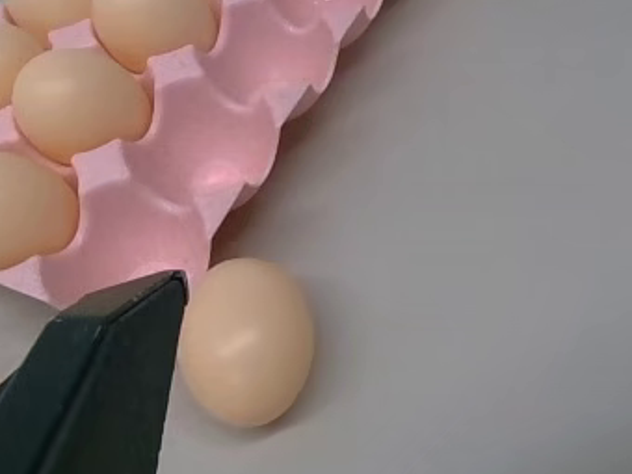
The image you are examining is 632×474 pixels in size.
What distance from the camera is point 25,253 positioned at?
21.7 centimetres

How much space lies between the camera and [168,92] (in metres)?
0.24

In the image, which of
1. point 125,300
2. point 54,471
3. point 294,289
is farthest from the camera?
point 294,289

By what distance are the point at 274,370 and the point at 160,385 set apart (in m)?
0.09

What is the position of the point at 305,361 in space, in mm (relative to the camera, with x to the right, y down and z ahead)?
(-2, 32, 190)

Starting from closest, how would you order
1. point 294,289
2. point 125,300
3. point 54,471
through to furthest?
1. point 54,471
2. point 125,300
3. point 294,289

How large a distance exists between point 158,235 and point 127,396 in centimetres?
15.8

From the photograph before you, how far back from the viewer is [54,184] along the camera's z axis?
0.741ft

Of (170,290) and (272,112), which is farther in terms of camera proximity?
(272,112)

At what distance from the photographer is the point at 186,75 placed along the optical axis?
0.24m

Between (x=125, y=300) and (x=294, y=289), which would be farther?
(x=294, y=289)

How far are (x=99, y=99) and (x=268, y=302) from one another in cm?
9.4

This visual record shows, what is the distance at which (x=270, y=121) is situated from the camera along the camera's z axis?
237 millimetres

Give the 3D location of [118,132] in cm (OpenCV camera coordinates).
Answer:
(-6.3, -3.3, 23.8)

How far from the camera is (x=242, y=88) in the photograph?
267 mm

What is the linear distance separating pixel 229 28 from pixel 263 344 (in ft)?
0.44

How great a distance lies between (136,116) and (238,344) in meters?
0.10

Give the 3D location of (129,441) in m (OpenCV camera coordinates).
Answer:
(-0.020, 0.022, 0.079)

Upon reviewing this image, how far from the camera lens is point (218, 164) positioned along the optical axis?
250 millimetres

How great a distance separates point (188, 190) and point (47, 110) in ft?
0.16

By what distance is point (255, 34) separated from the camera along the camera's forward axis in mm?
274

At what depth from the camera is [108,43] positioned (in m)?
0.26
